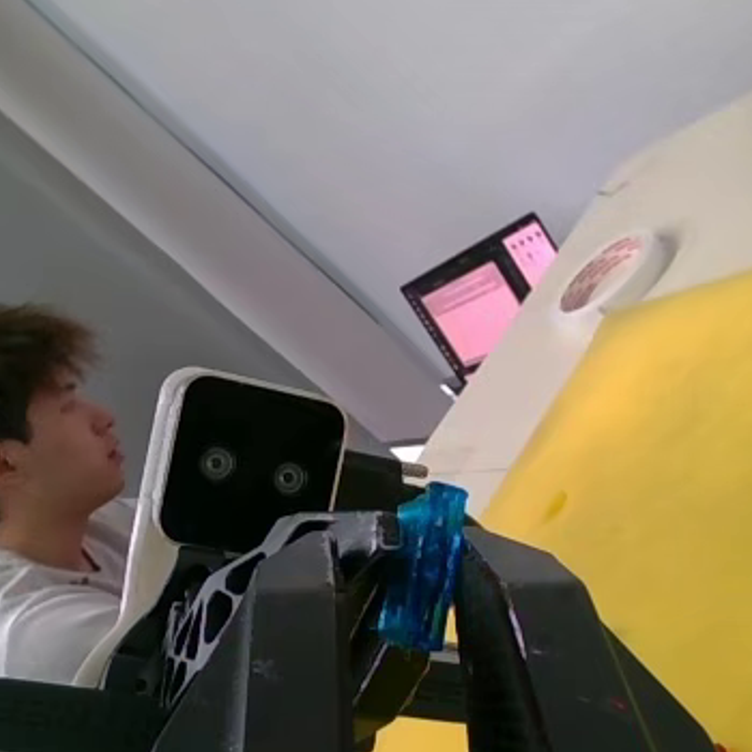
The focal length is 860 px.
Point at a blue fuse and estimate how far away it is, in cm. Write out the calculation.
Pixel: (424, 568)
Edges: (408, 647), (439, 482)
Size in pixels = √((439 − 408)² + (647 − 482)²) = 168 px
True size ≈ 2.0 cm
Depth = focal length × true size / size in pixels = 860 × 2.0 / 168 = 10.2 cm
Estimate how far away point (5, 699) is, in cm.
15.5
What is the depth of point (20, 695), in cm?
15.8
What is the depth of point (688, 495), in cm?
41.2
